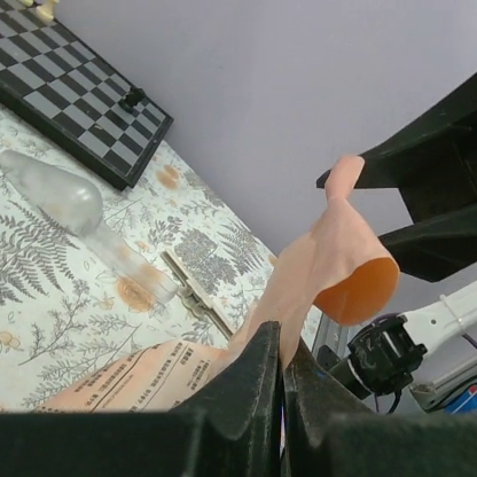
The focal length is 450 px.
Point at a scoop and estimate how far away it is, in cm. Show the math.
Pixel: (65, 195)
Edge pixels: (10, 151), (177, 288)
Apparent size = √((177 − 10)² + (288 − 151)²) = 216 px
Real size ≈ 22.8 cm
Depth = focal length × real size / apparent size = 450 × 22.8 / 216 = 47.5 cm
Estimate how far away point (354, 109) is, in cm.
76.8
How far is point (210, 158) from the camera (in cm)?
84.6
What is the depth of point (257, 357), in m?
0.11
